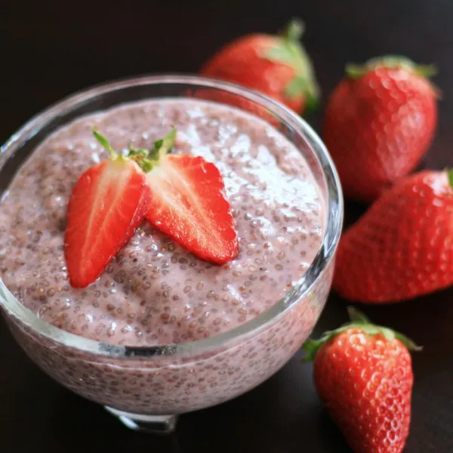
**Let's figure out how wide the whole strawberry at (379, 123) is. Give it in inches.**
1.3

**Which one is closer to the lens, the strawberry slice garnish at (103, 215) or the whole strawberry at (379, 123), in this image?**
strawberry slice garnish

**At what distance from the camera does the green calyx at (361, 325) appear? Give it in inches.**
12.3

